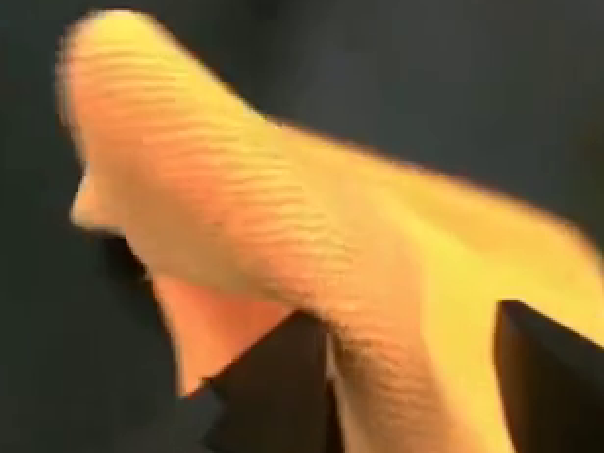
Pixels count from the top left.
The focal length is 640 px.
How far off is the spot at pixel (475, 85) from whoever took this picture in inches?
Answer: The depth is 10.3 inches.
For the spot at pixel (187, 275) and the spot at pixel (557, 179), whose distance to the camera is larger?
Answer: The spot at pixel (557, 179) is farther.
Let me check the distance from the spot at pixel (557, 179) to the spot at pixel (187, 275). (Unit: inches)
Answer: Roughly 6.6 inches in a straight line.
